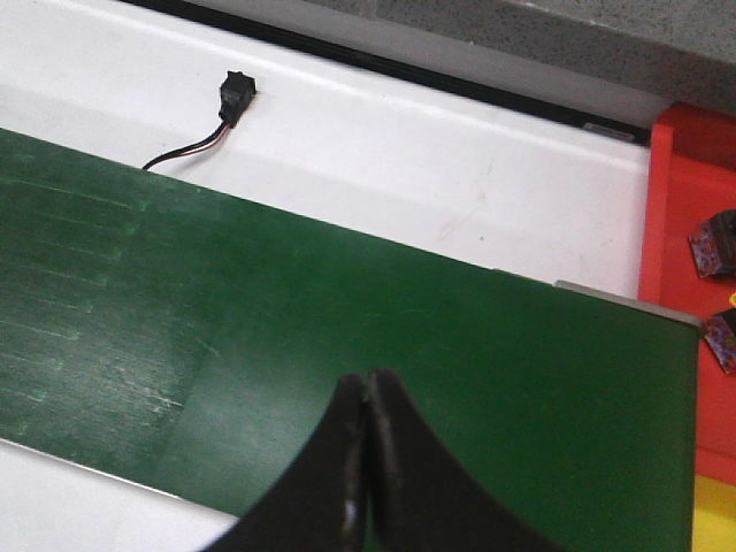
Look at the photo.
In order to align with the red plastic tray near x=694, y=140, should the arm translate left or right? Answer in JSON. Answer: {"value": "right"}
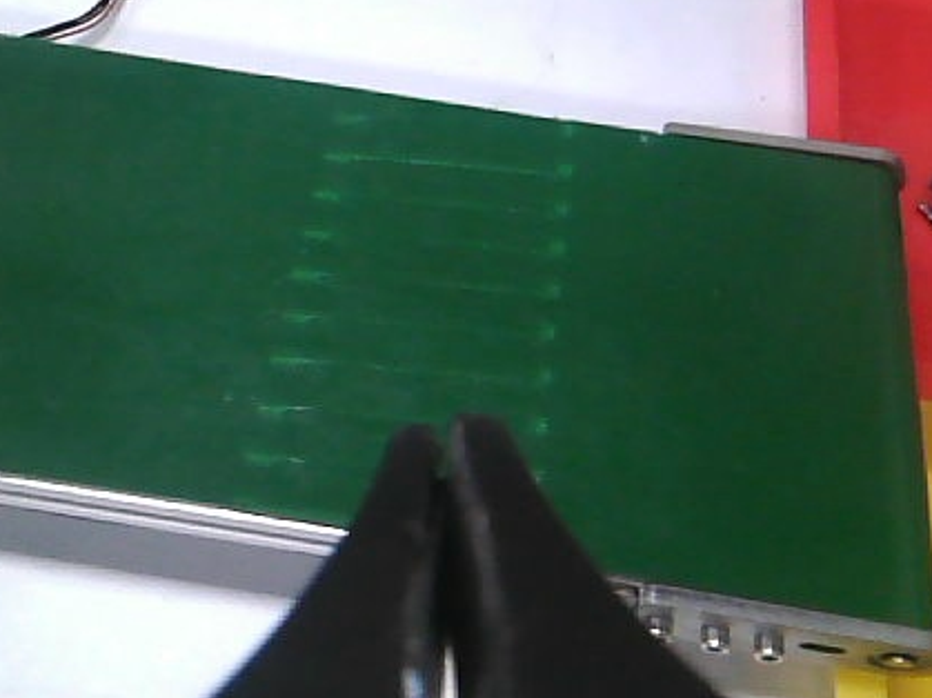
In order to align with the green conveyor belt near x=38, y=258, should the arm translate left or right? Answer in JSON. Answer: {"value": "left"}
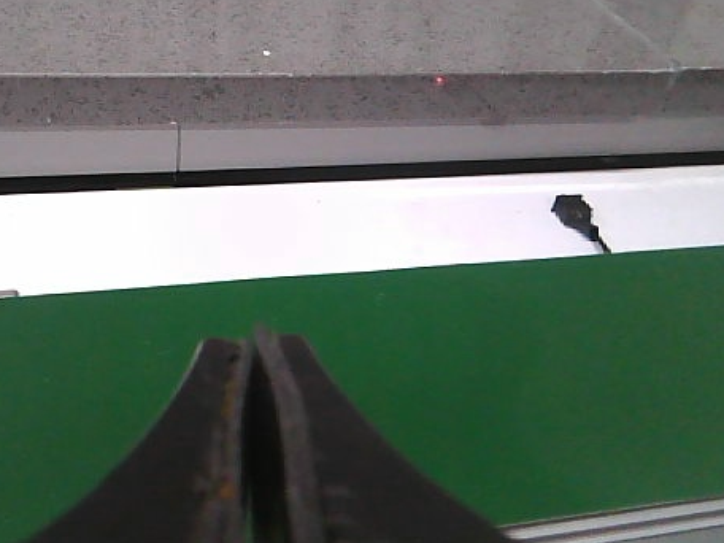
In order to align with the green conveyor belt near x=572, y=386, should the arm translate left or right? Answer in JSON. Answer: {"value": "right"}
